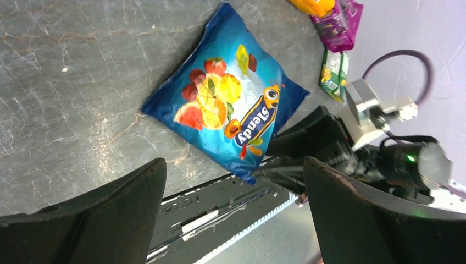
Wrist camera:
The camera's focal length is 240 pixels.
To slip past the purple bag at (337, 26) without contact, should the gripper travel along the left or right part of the frame?
Answer:
Left
If the photo were flipped horizontally, which side would the purple bag at (337, 26) be on, left or right?
Answer:
Left
